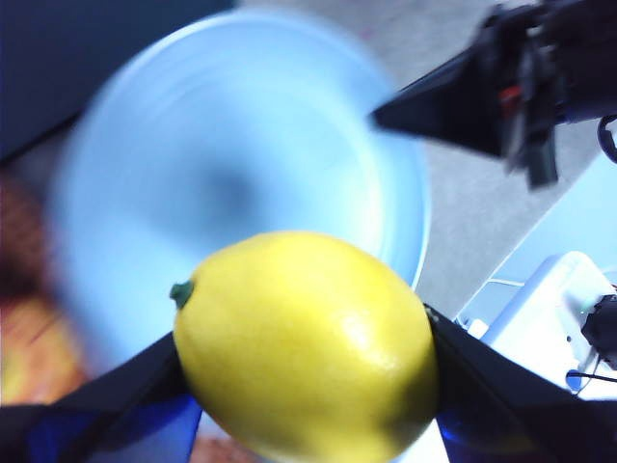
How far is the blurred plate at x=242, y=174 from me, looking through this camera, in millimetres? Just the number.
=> 250
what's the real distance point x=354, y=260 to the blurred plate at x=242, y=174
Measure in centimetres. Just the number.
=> 16
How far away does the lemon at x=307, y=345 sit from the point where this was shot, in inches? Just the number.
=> 3
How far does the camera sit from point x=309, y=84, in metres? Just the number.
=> 0.25
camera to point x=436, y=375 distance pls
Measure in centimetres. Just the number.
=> 11
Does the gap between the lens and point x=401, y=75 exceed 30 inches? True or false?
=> False.
